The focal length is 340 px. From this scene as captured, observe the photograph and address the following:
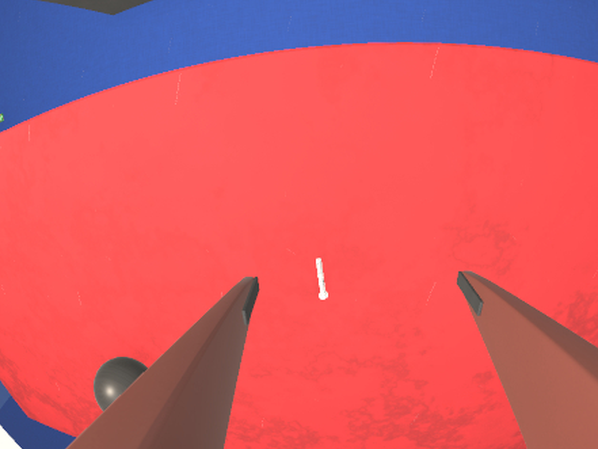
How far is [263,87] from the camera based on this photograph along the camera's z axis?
197 millimetres

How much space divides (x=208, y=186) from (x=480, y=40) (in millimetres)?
903

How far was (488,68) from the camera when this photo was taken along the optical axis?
0.172 meters

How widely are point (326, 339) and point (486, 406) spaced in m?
0.205

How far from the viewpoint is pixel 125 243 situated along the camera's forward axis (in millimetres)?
255

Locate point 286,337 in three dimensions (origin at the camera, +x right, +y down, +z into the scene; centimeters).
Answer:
(-1.1, 9.4, 26.9)

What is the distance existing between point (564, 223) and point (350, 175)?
175 millimetres

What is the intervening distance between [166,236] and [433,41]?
0.858 metres

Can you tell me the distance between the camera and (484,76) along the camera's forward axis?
175 mm

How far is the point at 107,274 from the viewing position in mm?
270

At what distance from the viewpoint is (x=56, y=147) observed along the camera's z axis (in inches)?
9.05

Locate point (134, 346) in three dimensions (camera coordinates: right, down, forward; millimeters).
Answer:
(-171, 123, 302)

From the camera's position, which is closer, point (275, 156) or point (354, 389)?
point (275, 156)

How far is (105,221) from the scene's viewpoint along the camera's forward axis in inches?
9.82

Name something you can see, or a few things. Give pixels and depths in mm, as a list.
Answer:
- ball [115, 379]: 259 mm
- bolt [320, 280]: 238 mm

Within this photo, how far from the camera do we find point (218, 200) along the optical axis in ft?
0.753
